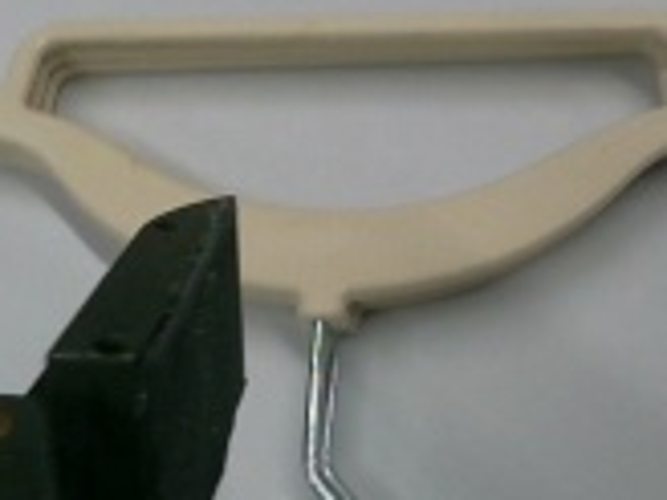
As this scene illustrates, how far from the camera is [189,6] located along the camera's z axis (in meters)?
0.22

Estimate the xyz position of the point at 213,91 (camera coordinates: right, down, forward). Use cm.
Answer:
(-2.8, -3.7, 20.8)

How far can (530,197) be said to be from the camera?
17.8 centimetres

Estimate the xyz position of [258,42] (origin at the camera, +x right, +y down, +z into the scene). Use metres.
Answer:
(-0.017, -0.049, 0.209)

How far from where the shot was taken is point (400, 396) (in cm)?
16.4

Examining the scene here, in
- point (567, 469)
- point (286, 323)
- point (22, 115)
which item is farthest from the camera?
point (22, 115)

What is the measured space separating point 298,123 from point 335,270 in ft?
0.14

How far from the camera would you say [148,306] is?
0.08 m

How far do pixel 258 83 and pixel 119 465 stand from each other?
14.6cm

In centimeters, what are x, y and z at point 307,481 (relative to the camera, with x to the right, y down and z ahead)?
(-0.4, 4.1, 15.9)

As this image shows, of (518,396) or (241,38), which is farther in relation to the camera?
(241,38)

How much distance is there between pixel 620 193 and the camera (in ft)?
0.59

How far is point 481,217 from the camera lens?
17.7 cm

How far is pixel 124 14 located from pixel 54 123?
0.04 metres

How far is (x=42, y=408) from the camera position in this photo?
7.1 cm

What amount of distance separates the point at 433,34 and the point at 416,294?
6.6cm

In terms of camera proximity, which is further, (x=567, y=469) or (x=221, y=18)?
(x=221, y=18)

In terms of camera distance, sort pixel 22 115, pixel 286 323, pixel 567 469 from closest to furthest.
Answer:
pixel 567 469 → pixel 286 323 → pixel 22 115

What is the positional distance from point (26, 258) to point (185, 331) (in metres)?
0.12

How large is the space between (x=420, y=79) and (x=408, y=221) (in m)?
0.04

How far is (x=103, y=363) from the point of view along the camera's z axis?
0.233ft

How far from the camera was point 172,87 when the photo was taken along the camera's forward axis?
0.688ft

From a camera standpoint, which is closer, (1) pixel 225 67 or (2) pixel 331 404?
(2) pixel 331 404
